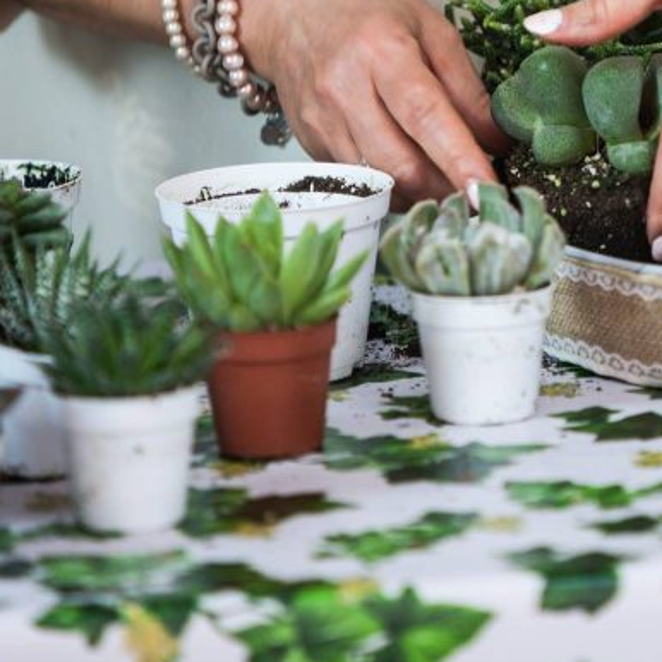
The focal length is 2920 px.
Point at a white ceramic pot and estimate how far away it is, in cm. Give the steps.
Position in the image: (295, 218)
Edge pixels: (184, 174), (374, 268)
Apparent size = √((374 - 184)² + (268 - 174)²) = 212 px
Real size ≈ 8.1 cm
Distance from the camera = focal length × real size / apparent size = 2920 × 8.1 / 212 = 111.6 cm
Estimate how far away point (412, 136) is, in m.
1.21
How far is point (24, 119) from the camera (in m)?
1.55
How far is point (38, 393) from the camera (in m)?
0.98
